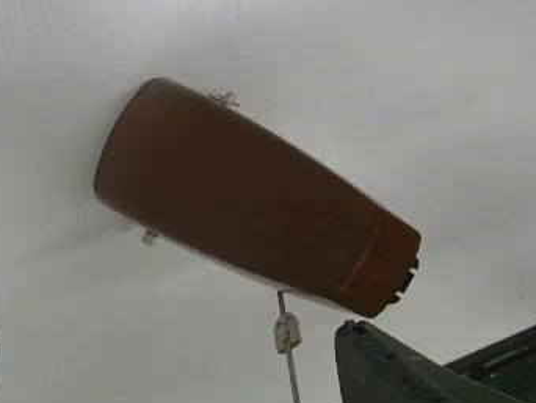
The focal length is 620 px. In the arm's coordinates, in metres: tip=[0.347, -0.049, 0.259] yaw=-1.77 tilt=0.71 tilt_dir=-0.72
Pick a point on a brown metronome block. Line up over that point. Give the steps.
Brown metronome block: at (191, 170)
Where the gripper would land: (23, 186)
Error right in the image ~ 0.064 m
Error up in the image ~ 0.019 m
Image right, in the arm's axes = (cos(yaw), sin(yaw)) = (cos(-1.77), sin(-1.77)) = (-0.198, -0.980)
Image up, in the arm's axes = (-sin(yaw), cos(yaw)) = (0.980, -0.198)
Move = error right * image right + error up * image up = 0.064 * (-0.198, -0.980) + 0.019 * (0.980, -0.198) = (0.006, -0.066) m
Goal = tip + move = (0.347, -0.049) + (0.006, -0.066) = (0.353, -0.115) m
Distance to move = sqrt(0.006**2 + (-0.066)**2) = 0.066 m
Lined up already (within 0.02 m)? 0.066 >= 0.02, so no
